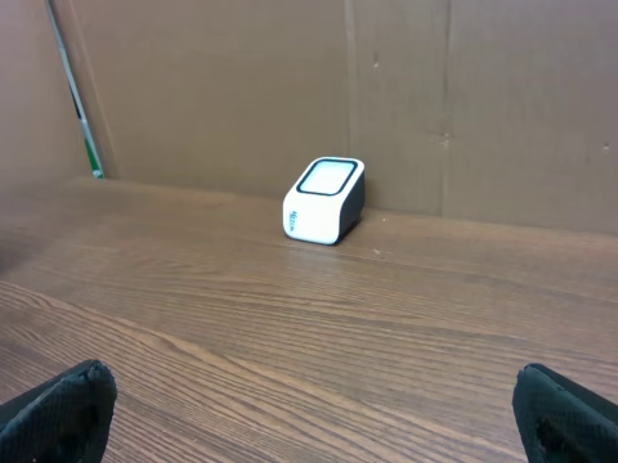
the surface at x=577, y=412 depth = 7.2 centimeters
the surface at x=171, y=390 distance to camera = 35.4 centimeters
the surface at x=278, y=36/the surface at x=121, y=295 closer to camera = The surface at x=121, y=295
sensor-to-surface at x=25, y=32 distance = 92.1 centimeters
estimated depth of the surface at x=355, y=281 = 48.5 centimeters
